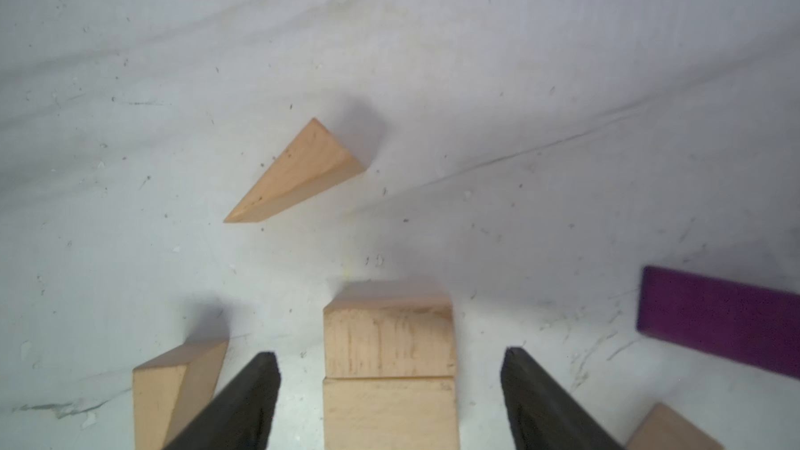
Query: How big is the sideways gap from the hand to the purple wedge at x=726, y=327, and which way?
Result: Right: 13.8 cm
Query: How far is it, along the gripper's heading, from the fingertips to the purple wedge at x=726, y=327?
Result: 2.6 cm
